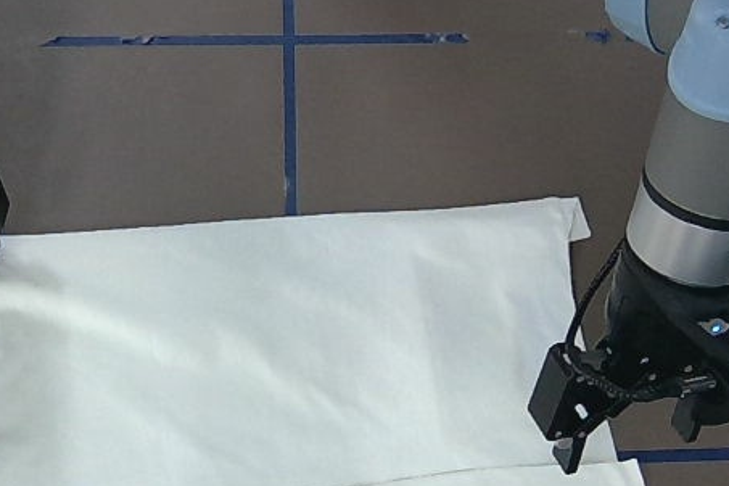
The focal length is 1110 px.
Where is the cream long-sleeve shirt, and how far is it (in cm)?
(158, 427), 82.9 cm
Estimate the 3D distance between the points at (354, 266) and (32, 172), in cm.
28.5
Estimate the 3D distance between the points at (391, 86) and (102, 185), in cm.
26.6
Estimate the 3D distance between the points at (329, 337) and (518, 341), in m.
0.148
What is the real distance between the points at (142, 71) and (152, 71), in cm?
0.8
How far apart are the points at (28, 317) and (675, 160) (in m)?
0.513
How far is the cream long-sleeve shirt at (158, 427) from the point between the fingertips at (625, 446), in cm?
34.0
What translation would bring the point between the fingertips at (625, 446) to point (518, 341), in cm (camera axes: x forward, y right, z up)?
11.8, -5.6, 6.8
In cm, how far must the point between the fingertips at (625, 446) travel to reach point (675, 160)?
24.5
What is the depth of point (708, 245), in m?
0.582
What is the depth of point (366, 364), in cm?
86.1
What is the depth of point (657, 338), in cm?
63.3
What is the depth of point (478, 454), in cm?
82.6
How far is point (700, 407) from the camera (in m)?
0.570
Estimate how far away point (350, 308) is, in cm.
87.6
